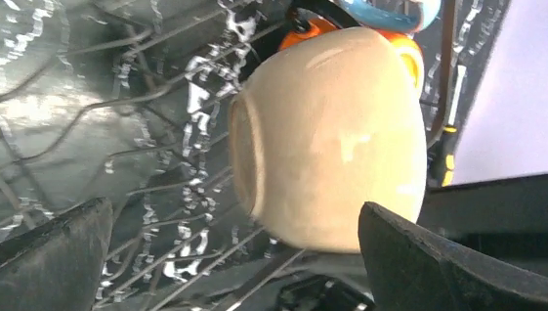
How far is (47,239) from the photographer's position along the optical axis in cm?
9.8

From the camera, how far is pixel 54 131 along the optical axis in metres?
0.267

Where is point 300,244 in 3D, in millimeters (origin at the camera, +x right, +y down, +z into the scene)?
(11, 39, 189)

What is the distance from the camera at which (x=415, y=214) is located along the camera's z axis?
0.610ft

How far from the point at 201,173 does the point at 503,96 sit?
0.535 metres

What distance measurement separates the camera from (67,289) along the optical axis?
0.352ft

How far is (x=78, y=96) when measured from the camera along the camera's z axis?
27.0 centimetres

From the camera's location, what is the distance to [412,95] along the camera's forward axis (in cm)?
17.9

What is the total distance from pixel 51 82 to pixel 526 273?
262mm

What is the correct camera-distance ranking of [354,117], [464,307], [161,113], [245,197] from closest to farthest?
[464,307] → [354,117] → [245,197] → [161,113]

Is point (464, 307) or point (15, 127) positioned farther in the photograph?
point (15, 127)

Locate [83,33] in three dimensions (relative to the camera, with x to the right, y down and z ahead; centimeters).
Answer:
(-12.0, -7.7, 25.7)

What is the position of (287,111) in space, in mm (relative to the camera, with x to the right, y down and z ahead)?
(5, -18, 174)

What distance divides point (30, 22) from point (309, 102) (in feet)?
0.581

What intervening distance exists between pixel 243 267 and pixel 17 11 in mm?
330

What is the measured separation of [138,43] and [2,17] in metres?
0.084

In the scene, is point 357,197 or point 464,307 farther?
point 357,197

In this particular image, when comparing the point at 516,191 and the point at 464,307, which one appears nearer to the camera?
the point at 464,307

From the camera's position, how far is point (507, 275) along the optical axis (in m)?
0.086

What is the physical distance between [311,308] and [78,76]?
0.430m

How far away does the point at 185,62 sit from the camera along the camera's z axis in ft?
1.033

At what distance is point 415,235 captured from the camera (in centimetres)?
11.0

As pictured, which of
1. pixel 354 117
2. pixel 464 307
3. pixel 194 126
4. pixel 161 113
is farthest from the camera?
pixel 194 126
